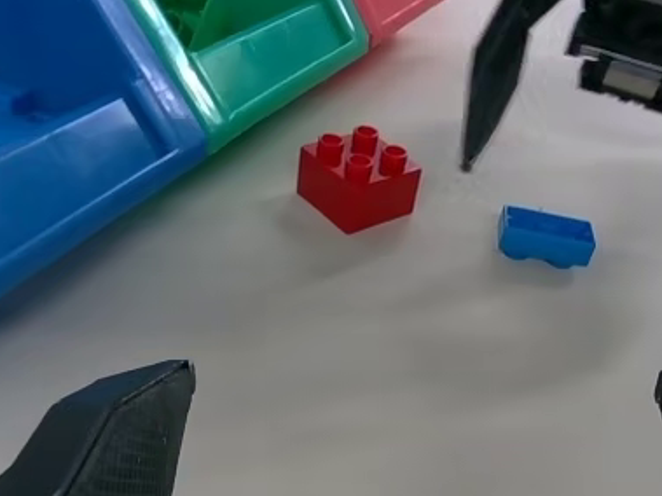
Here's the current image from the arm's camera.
**Which side should I shove the blue block at (563, 241) from, right or left, so it slides out of the frame across the closer side edge?**
left

**With x counting up from the image's left edge, would assigning the red block at (362, 180)'s x to the blue block at (563, 241) by mistake give an x that is too small or too large?**
too small

